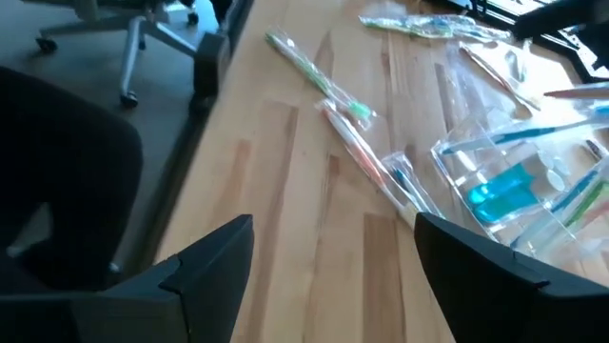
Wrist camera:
The arm's lateral step to align the jaws with the blue bottle at column 519, row 175 is 22 cm right.
Lining my fingers up with the white cap at column 548, row 184 takes a sideways move of 23 cm right.
Along where the gripper points, the separation between its tips and the white cap at column 548, row 184 is 19 cm.
In the pointing direction, the distance still to close between the jaws and the blue bottle at column 519, row 175 is 21 cm.
